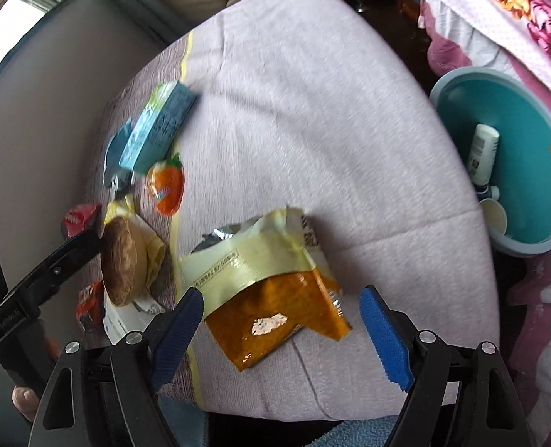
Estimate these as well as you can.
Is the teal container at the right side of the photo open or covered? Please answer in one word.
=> Open
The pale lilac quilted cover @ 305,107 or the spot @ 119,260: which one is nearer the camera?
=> the pale lilac quilted cover
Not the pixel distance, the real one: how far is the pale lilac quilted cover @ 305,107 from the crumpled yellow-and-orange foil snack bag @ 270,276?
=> 15.0 centimetres
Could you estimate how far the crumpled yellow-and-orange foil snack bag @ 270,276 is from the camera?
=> 12.1 centimetres
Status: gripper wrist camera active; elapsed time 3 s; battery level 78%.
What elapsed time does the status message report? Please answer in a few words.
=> 3 s
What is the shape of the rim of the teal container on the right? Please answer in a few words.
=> Round
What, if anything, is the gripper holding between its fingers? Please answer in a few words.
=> It is holding nothing.
